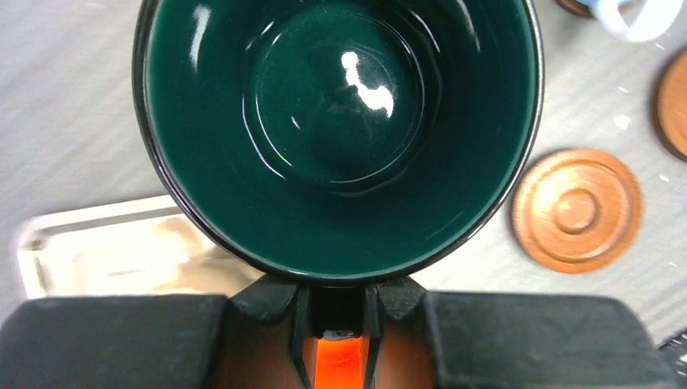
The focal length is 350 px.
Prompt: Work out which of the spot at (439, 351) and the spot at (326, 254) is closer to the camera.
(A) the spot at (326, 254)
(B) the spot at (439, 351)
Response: B

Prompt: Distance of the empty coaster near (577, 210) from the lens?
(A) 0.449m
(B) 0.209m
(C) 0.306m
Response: C

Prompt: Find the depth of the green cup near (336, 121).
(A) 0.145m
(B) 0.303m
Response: A

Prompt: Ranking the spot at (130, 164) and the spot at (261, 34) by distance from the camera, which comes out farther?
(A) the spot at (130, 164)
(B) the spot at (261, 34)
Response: A

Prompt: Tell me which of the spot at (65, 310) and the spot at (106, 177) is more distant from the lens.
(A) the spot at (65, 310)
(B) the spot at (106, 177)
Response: B

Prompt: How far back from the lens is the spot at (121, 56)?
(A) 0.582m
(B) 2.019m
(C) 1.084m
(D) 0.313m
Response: D

